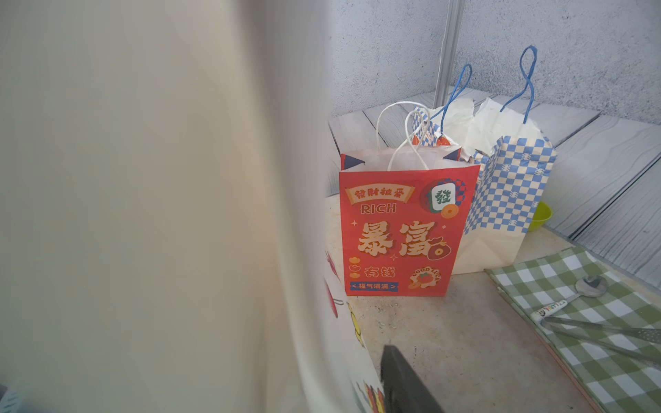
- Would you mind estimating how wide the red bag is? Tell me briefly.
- Around 20.2 centimetres across.
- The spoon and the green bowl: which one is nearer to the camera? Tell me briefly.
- The spoon, it seems.
